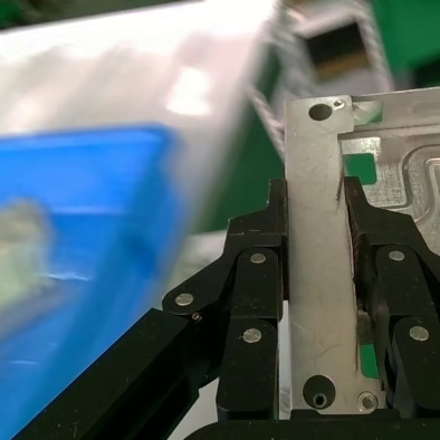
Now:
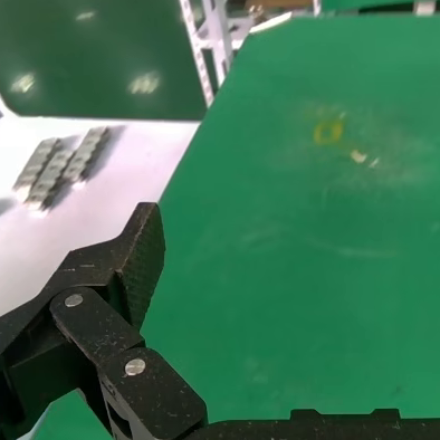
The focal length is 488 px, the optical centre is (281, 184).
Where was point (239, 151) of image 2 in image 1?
hidden
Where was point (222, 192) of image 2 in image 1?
hidden
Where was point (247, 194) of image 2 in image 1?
hidden
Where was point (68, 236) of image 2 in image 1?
hidden
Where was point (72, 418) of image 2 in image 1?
out of view
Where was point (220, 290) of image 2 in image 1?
hidden
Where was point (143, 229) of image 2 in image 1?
on the gripper
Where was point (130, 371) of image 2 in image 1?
on the gripper
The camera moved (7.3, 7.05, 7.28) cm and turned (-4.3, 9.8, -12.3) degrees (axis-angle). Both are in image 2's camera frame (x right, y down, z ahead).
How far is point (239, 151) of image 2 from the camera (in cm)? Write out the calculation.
In image 1: hidden, so can't triangulate
Estimated depth ≈ 52.4 cm
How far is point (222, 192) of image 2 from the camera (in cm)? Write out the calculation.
In image 1: hidden, so can't triangulate
Estimated depth ≈ 48.3 cm
